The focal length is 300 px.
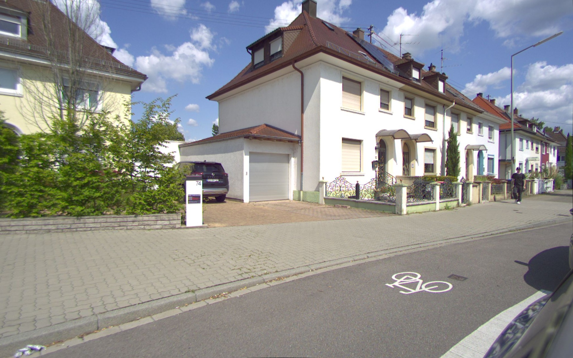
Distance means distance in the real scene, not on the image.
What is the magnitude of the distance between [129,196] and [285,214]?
4537 millimetres

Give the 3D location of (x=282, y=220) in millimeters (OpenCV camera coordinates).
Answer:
(-18, 1211, 8266)

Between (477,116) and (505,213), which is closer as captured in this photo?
(505,213)

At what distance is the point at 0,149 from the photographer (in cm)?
603

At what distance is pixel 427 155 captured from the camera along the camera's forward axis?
19397 mm

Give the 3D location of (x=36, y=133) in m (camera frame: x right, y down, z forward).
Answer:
(-5.42, -0.90, 6.53)

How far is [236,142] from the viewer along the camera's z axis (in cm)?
1290

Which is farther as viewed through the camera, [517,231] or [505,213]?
[505,213]

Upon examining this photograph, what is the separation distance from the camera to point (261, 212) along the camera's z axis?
9.87m

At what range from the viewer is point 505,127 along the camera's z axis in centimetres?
3329

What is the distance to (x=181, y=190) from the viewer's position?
7.27 metres

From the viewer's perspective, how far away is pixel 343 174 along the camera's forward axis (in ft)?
45.4

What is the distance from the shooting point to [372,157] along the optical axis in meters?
15.3

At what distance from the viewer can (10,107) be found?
43.8 feet

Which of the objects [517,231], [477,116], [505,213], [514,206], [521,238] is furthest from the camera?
[477,116]

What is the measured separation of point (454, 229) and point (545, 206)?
28.7ft

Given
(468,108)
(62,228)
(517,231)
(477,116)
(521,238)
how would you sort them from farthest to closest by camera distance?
(477,116) > (468,108) > (517,231) > (521,238) > (62,228)

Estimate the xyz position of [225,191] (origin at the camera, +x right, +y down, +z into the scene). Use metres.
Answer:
(-2.34, 0.65, 12.22)

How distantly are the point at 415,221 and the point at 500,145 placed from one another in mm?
26486

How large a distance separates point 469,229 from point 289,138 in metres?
7.76

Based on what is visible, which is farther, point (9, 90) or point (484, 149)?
point (484, 149)

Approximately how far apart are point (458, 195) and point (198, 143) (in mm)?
12728

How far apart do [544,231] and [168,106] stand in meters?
10.3
